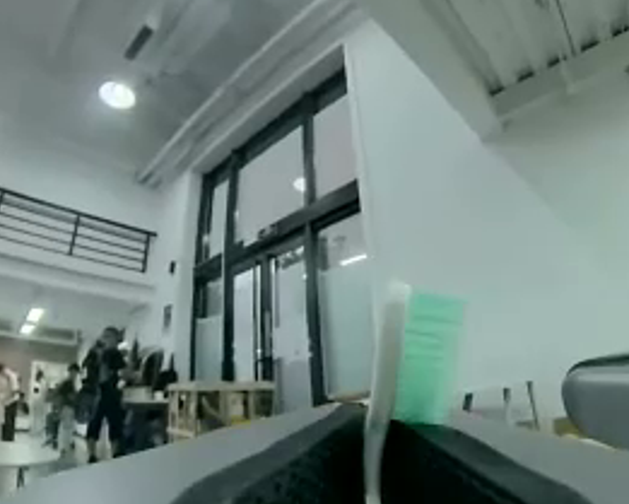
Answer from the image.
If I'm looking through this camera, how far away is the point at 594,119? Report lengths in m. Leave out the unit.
1.746
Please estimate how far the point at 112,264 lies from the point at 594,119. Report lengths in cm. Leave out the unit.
606.2
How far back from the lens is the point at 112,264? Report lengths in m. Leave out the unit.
5.321
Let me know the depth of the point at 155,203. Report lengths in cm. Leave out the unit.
605.6
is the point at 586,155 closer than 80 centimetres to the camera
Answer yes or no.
no
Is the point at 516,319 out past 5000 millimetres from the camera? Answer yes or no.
no
